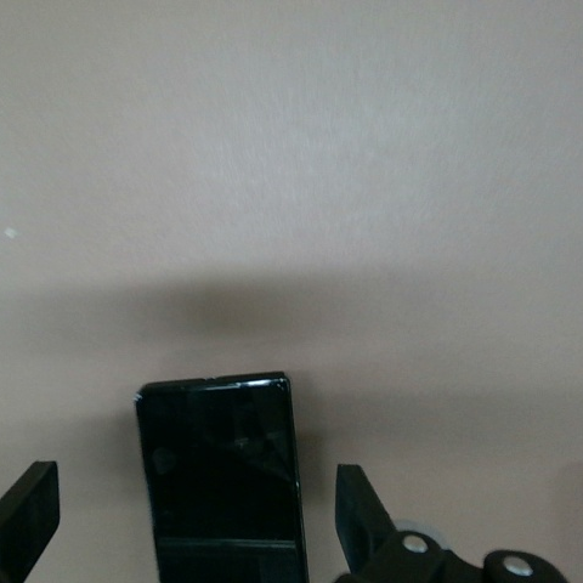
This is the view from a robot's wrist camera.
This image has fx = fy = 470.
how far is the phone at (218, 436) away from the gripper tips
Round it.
About 4cm
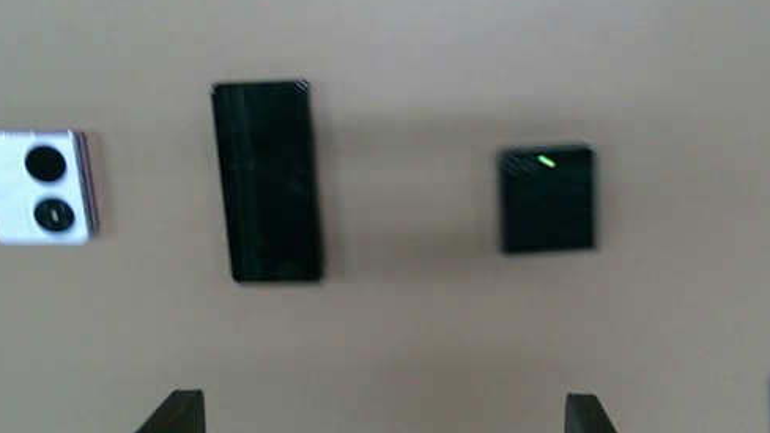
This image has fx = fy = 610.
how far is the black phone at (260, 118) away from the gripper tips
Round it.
About 32cm
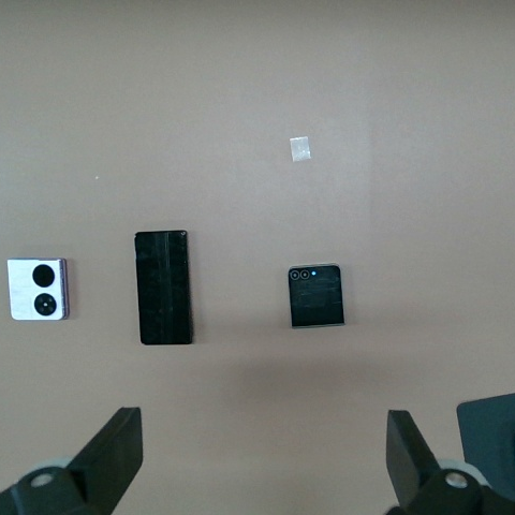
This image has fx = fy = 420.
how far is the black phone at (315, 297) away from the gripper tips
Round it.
About 40cm
